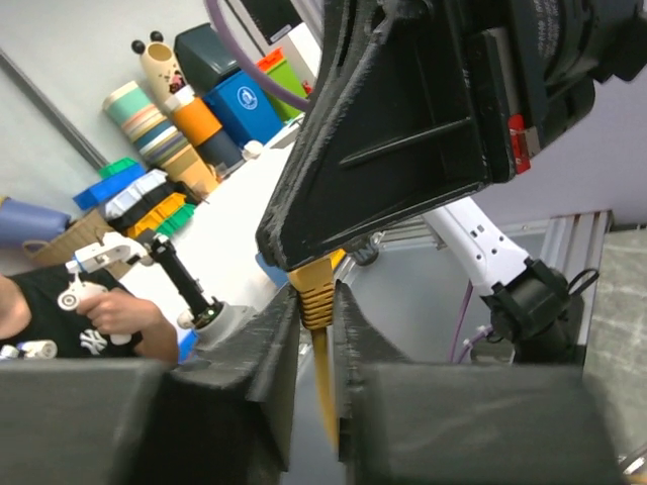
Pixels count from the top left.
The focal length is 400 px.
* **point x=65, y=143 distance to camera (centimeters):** 201.1
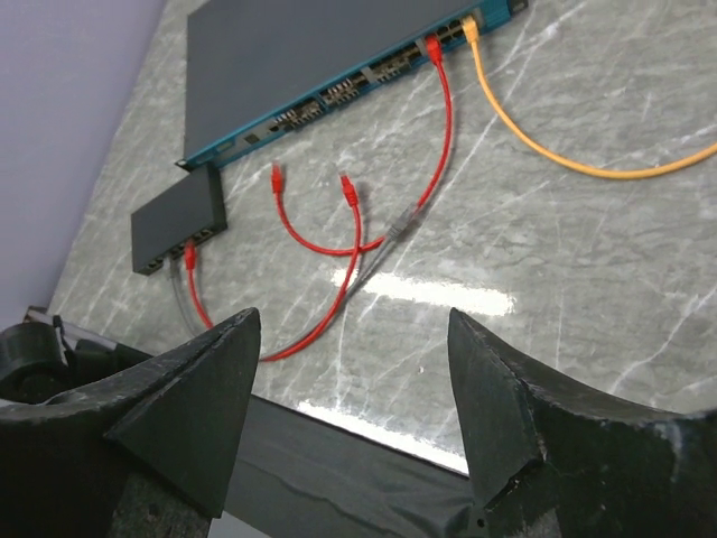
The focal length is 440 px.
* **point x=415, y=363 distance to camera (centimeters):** 41.0
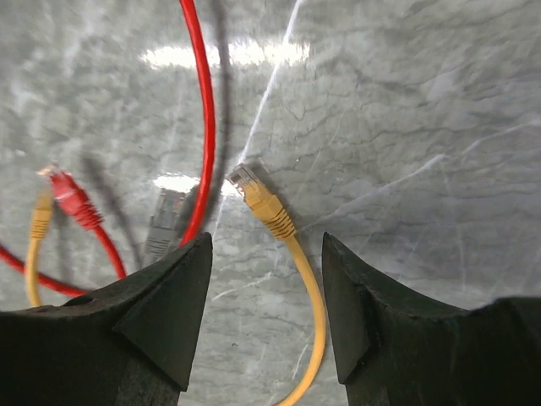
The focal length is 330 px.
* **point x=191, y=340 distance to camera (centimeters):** 11.6
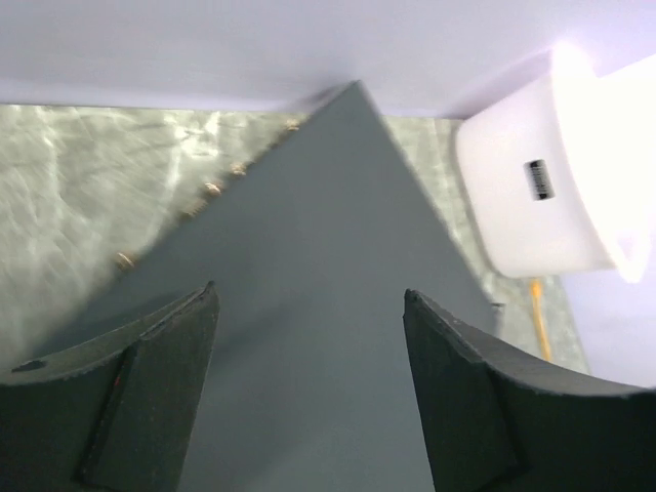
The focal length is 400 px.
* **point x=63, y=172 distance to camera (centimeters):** 20.4
